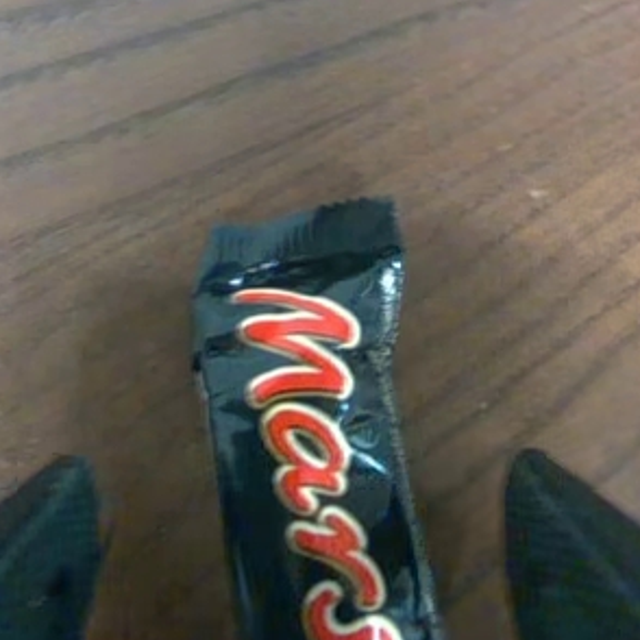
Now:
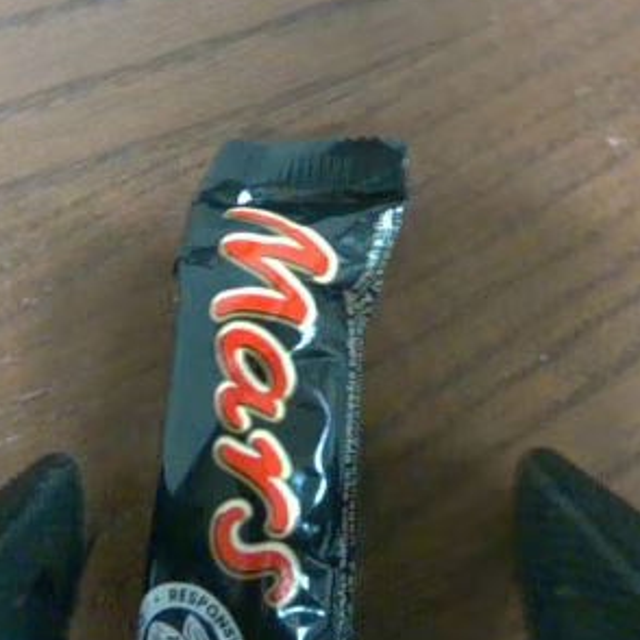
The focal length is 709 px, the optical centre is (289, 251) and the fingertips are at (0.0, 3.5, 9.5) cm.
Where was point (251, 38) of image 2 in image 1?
[185, 108]
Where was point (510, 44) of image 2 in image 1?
[434, 105]
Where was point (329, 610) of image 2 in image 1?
out of view
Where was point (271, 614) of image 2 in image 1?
out of view
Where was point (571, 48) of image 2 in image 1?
[491, 108]
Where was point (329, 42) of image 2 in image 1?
[260, 109]
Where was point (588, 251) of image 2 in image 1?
[519, 299]
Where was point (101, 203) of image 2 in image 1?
[42, 277]
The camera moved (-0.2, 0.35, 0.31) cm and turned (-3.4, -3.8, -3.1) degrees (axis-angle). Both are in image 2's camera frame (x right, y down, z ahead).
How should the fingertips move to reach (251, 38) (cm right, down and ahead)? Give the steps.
In image 1: (185, 108)
Lens distortion: small
With the camera's turn undone = (185, 108) rotated by (3.4, 3.8, 3.1) degrees = (241, 61)
Parallax in y = 61 - 38 = 23 px
Pixels from centre = 61 - 251 = -190 px
Depth = (focal length * move down - pixels from centre * move ahead) / parallax = (709 * 0.35 - (-190) * 0.31) / 23 = (248.15 - (-58.9)) / 23 = 307.05 / 23 = 13.3 cm
Right of the camera = (x - centre x) * depth / focal length = (251 - 289) * 13.3 / 709 = -0.7 cm
Down from the camera = (y - centre y) * depth / focal length = (38 - 251) * 13.3 / 709 = -4.0 cm
Offset = (right, down, depth) - fingertips = (-0.7, -4.0, 13.3) - (0.0, 3.5, 9.5) = (-0.7, -7.5, 3.8) cm
Would closing now pinch that exact spot? no
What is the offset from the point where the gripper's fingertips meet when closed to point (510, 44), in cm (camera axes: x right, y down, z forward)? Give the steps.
In image 1: (434, 105)
Lens distortion: small
With the camera's turn undone = (434, 105) rotated by (3.4, 3.8, 3.1) degrees = (495, 67)
Parallax in y = 67 - 44 = 23 px
Pixels from centre = 67 - 251 = -184 px
Depth = (focal length * move down - pixels from centre * move ahead) / parallax = (709 * 0.35 - (-184) * 0.31) / 23 = (248.15 - (-57.04)) / 23 = 305.19 / 23 = 13.3 cm
Right of the camera = (x - centre x) * depth / focal length = (510 - 289) * 13.3 / 709 = 4.1 cm
Down from the camera = (y - centre y) * depth / focal length = (44 - 251) * 13.3 / 709 = -3.9 cm
Offset = (right, down, depth) - fingertips = (4.1, -3.9, 13.3) - (0.0, 3.5, 9.5) = (4.1, -7.4, 3.8) cm
Would closing now pinch that exact spot? no
